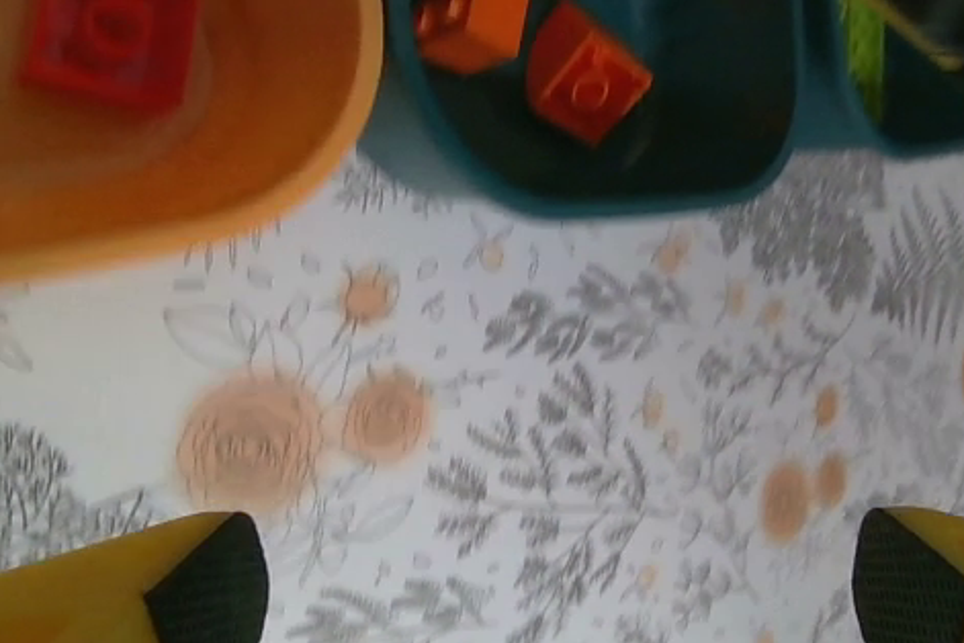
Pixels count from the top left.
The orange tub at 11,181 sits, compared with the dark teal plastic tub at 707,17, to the left in the photo.
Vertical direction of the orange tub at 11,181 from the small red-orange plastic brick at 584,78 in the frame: down
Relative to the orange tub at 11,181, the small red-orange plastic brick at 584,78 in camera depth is farther.
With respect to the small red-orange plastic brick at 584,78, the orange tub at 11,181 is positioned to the left in the frame.
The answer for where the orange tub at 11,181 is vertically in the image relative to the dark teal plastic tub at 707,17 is down.
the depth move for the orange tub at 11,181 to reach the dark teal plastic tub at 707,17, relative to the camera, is farther
